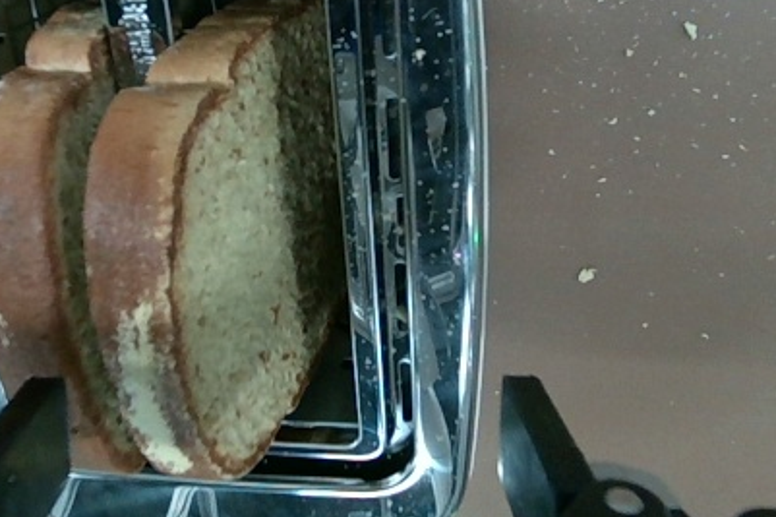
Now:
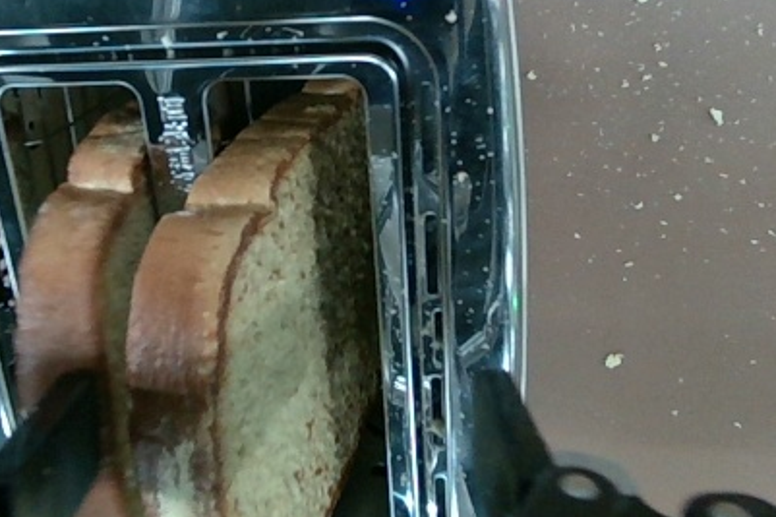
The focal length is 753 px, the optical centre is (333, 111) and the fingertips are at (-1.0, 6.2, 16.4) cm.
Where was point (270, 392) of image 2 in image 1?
[232, 270]
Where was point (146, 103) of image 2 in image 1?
out of view
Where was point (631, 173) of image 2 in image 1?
[606, 88]
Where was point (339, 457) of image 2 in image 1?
[307, 348]
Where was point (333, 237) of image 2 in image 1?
[299, 129]
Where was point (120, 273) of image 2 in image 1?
[76, 151]
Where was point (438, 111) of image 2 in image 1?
out of view
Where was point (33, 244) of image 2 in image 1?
out of view
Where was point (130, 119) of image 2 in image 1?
[90, 8]
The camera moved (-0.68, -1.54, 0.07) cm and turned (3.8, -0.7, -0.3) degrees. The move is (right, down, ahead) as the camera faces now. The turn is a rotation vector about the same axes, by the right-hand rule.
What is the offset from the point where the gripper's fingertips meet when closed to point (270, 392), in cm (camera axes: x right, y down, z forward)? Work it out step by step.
In image 1: (232, 270)
Lens distortion: small
Without the rotation = (232, 270) rotated by (-3.8, 0.7, 0.3) degrees = (239, 322)
Parallax in y = 322 - 392 = -70 px
Pixels from centre = 322 - 111 = 211 px
Depth = (focal length × move down - pixels from centre × move ahead) / parallax = (753 × (-1.54) - 211 × 0.07) / (-70) = (-1159.62 - 14.77) / (-70) = -1174.39 / (-70) = 16.8 cm
Right of the camera = (x - centre x) × depth / focal length = (270 - 333) × 16.8 / 753 = -1.4 cm
Down from the camera = (y - centre y) × depth / focal length = (392 - 111) × 16.8 / 753 = 6.3 cm
Offset = (right, down, depth) - fingertips = (-1.4, 6.3, 16.8) - (-1.0, 6.2, 16.4) = (-0.4, 0.1, 0.4) cm
Would closing now pinch that exact spot? yes
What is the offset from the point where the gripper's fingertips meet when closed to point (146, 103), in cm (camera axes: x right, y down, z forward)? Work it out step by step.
In image 1: out of view, so can't triangulate
Estimated depth ≈ 17.1 cm
Right of the camera = (x - centre x) × depth / focal length = (146 - 333) × 17.1 / 753 = -4.2 cm
Down from the camera = (y - centre y) × depth / focal length = (103 - 111) × 17.1 / 753 = -0.2 cm
Offset = (right, down, depth) - fingertips = (-4.2, -0.2, 17.1) - (-1.0, 6.2, 16.4) = (-3.2, -6.4, 0.7) cm
Would closing now pinch that exact spot? no
